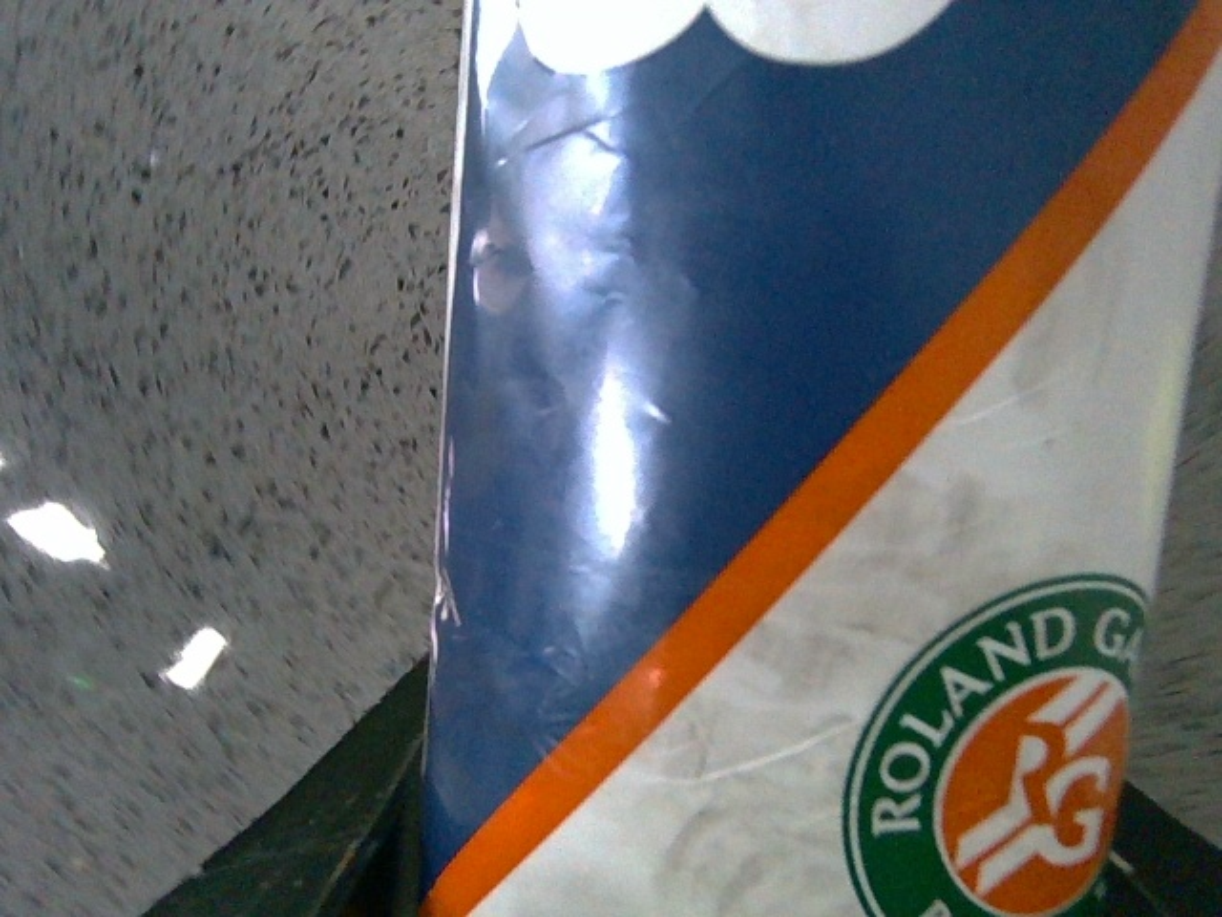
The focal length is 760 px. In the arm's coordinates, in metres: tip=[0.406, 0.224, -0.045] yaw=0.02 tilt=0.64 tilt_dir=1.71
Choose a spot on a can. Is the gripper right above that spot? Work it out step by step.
Can: at (766, 625)
Going straight down, the gripper lands at: (671, 638)
Offset right in the picture: about 0.007 m
Offset up in the picture: about 0.005 m
Picture right, in the arm's axes = (cos(yaw), sin(yaw)) = (cos(0.02), sin(0.02)) = (1.000, 0.020)
Picture up, in the arm's axes = (-sin(yaw), cos(yaw)) = (-0.020, 1.000)
Move = offset right * picture right + offset up * picture up = 0.007 * (1.000, 0.020) + 0.005 * (-0.020, 1.000) = (0.007, 0.005) m
Target = tip + move = (0.406, 0.224) + (0.007, 0.005) = (0.413, 0.229) m
Length of the move = sqrt(0.007^2 + 0.005^2) = 0.009 m
Lined up (within 0.02 m)? 0.009 < 0.02, so yes
